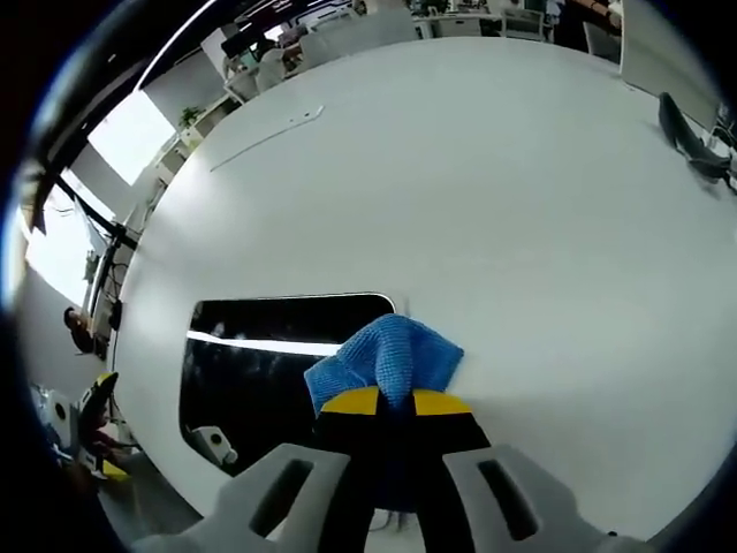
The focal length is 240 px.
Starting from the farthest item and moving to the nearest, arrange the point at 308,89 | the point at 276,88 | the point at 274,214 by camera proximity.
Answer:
the point at 276,88
the point at 308,89
the point at 274,214

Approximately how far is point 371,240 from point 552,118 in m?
0.281

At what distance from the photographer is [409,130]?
0.234m

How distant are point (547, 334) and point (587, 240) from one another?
8.3 centimetres

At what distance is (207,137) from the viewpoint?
2.206ft

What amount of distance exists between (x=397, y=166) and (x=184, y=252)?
33.1 centimetres

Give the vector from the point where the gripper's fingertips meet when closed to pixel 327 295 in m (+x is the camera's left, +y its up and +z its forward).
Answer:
(0.049, 0.044, 0.036)

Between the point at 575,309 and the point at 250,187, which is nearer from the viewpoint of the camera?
the point at 575,309

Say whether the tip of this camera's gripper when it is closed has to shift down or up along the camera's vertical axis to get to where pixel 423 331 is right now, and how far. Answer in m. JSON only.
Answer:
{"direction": "up", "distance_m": 0.030}

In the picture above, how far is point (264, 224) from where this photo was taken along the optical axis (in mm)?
231

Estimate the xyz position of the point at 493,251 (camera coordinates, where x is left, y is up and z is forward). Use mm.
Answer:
(-74, 19, 149)

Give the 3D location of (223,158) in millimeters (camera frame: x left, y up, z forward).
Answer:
(353, 270, 404)

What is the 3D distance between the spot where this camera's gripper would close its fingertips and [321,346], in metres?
0.056

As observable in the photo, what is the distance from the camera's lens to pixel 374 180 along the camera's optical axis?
0.685 feet

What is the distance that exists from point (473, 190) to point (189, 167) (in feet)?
2.771

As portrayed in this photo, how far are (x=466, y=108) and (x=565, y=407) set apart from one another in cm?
31.9

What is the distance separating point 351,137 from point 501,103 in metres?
0.205

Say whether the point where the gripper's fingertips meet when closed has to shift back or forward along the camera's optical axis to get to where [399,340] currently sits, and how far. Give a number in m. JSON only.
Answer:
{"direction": "back", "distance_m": 0.022}

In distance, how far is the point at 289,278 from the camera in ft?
0.610

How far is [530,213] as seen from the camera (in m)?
0.153

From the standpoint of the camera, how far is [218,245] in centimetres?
24.6

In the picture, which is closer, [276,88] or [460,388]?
[460,388]

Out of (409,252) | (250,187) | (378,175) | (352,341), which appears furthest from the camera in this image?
(250,187)

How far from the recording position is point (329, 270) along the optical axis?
17.8 centimetres

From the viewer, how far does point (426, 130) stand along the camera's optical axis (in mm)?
227

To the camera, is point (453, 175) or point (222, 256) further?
point (222, 256)

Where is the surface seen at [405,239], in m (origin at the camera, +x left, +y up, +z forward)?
(-0.017, 0.029, 0.171)
